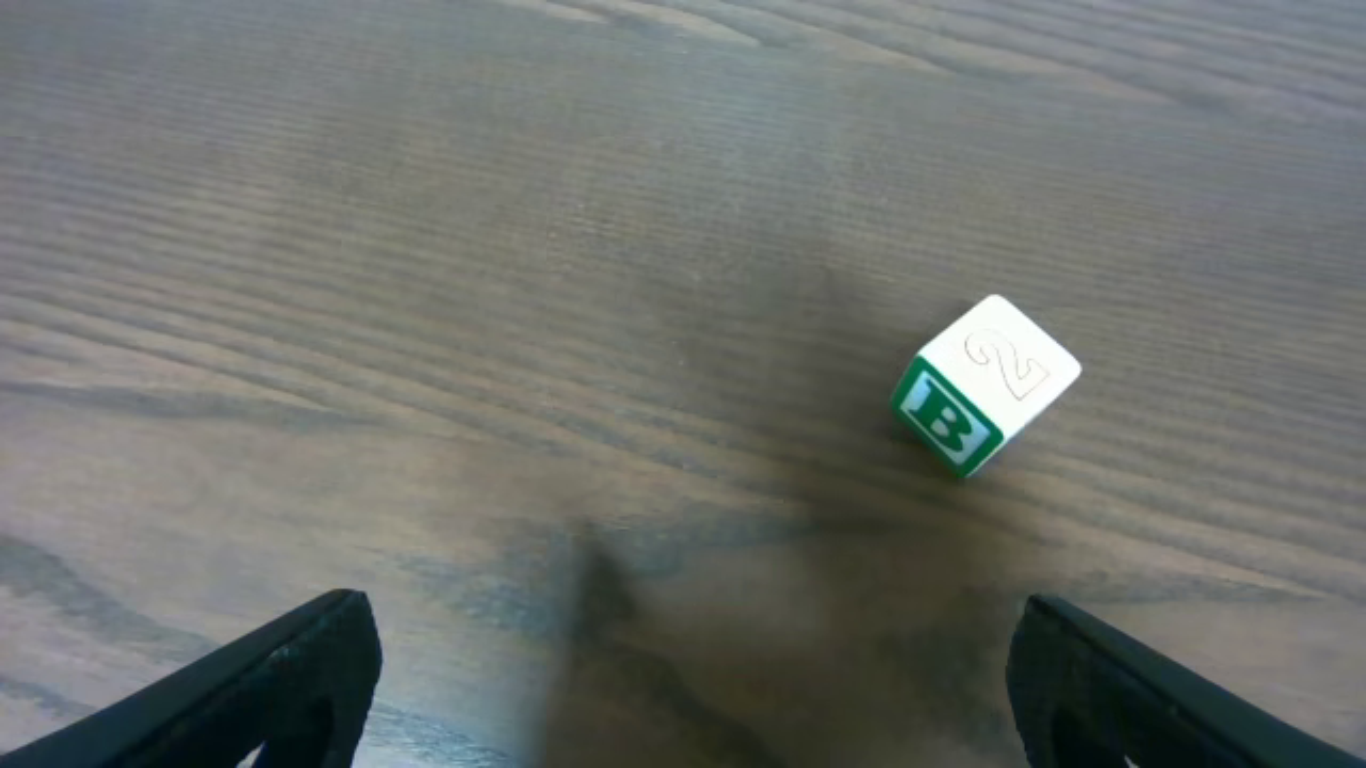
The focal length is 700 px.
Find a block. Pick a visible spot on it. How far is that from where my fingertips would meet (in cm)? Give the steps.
Where the fingertips would meet: at (681, 630), depth ~ 9.5 cm
Block: at (989, 374), depth ~ 17.2 cm
Forward = object depth - fingertip depth = 17.2 - 9.5 = 7.7 cm
Right of the fingertips ~ 7.6 cm
Down from the fingertips ~ -3.6 cm
Total distance = sqrt(forward**2 + right**2 + down**2) = sqrt(7.7**2 + 7.6**2 + (-3.6)**2) = 11.4 cm
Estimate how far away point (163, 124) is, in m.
0.24
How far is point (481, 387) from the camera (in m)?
0.20
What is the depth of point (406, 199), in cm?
23.1
